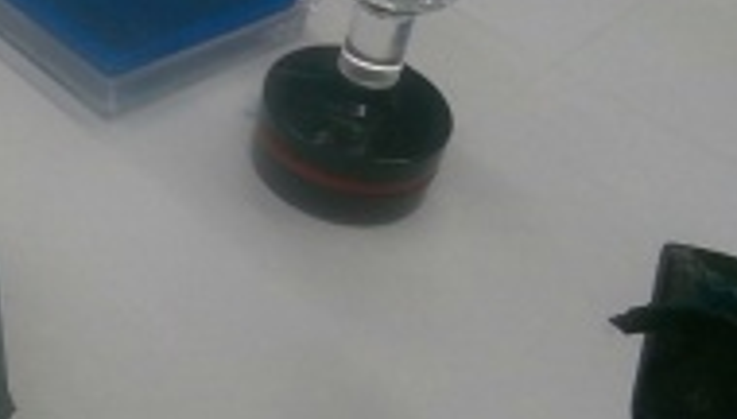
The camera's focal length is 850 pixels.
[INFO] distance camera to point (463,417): 0.19 m
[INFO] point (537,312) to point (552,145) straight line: 0.08 m
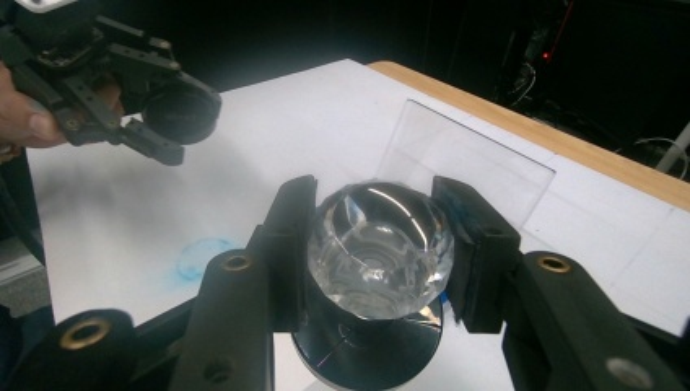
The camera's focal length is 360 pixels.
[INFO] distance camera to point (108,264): 0.28 m
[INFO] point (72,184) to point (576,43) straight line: 2.05 m
